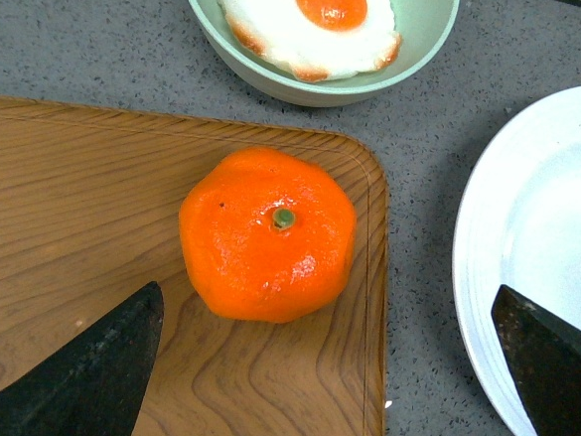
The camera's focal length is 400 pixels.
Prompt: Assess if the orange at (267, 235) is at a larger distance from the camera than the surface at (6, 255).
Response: No

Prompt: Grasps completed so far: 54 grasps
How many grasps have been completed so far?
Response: 54 grasps

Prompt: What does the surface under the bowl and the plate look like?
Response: It is a grey, speckled surface that looks like a stone countertop.

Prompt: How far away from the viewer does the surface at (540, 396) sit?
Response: 8.3 cm

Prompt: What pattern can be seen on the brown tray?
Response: The brown tray has a wood grain pattern of darker curving lines.

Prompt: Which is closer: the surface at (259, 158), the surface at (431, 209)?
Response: The surface at (259, 158)

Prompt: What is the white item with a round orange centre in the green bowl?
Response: It looks like a fried egg.

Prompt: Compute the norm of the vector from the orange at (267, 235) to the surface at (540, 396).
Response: 9.0 cm

